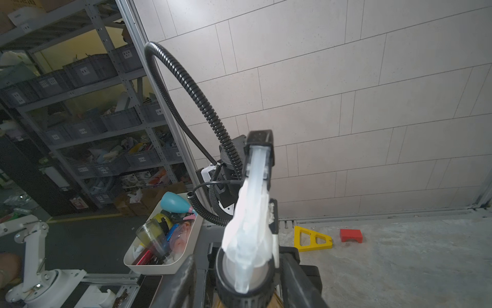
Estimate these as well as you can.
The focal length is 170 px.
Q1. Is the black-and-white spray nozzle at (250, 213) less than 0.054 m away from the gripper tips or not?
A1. yes

